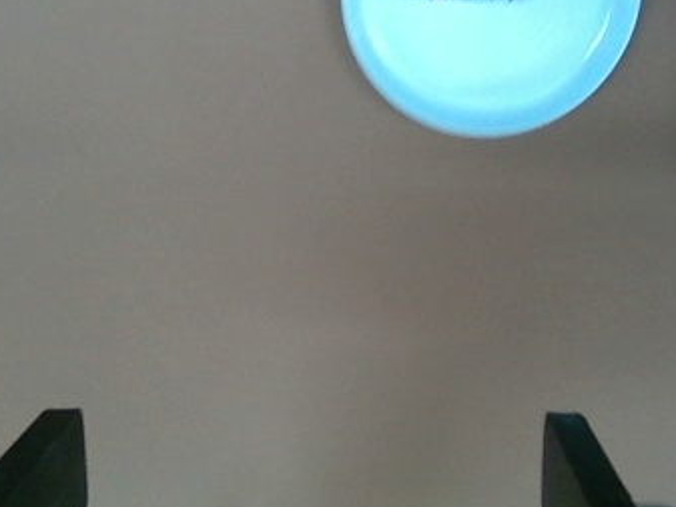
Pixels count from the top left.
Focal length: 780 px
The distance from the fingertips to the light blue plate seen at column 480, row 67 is 384 mm.
